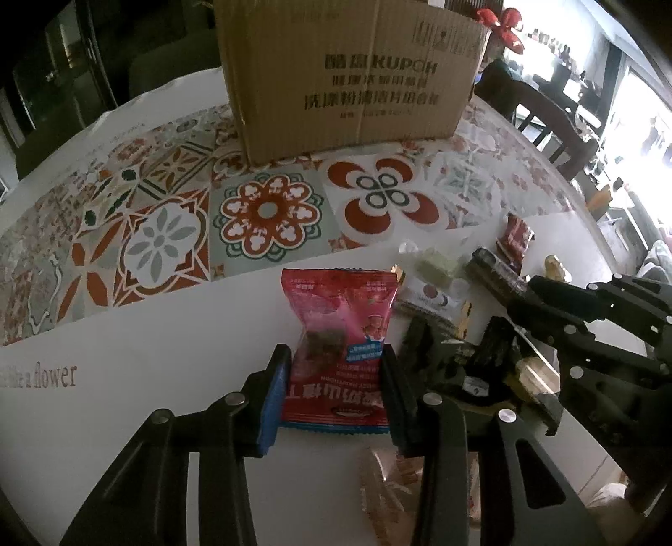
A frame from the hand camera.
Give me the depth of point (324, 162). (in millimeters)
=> 203 millimeters
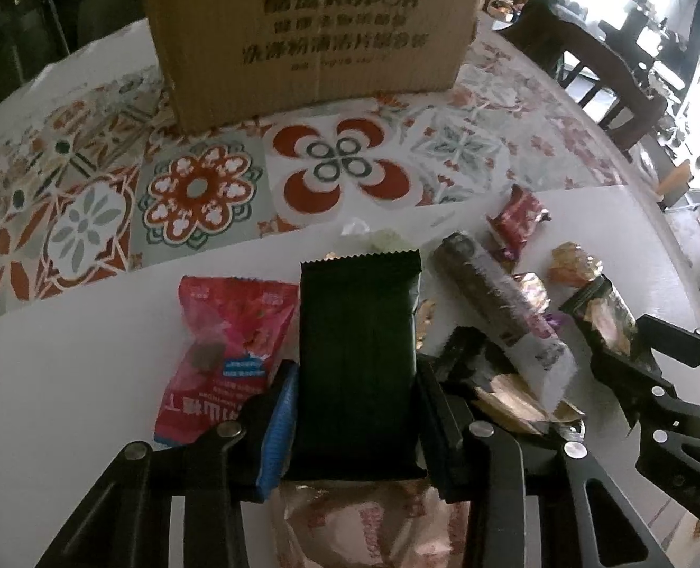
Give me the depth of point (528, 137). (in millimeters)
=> 228 millimeters
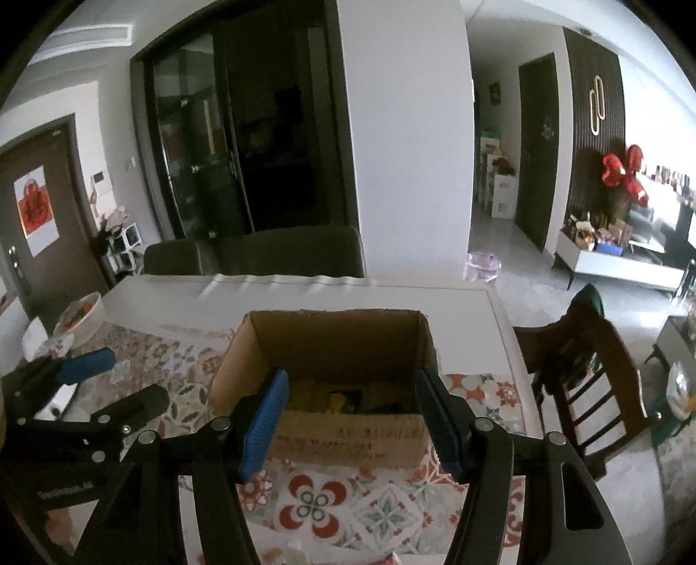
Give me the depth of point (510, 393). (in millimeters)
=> 353 millimeters
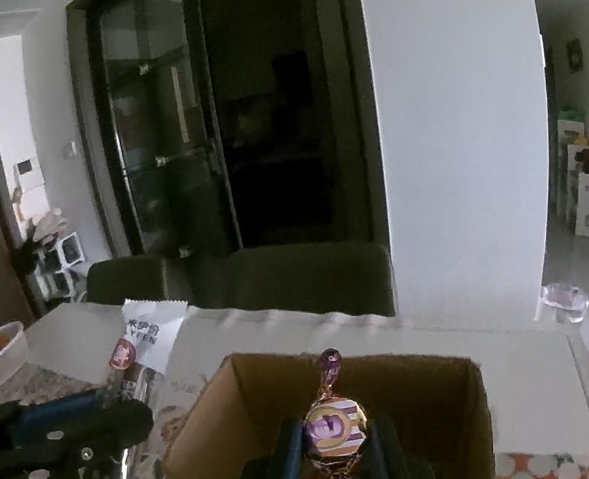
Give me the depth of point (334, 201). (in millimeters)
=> 1615 millimeters
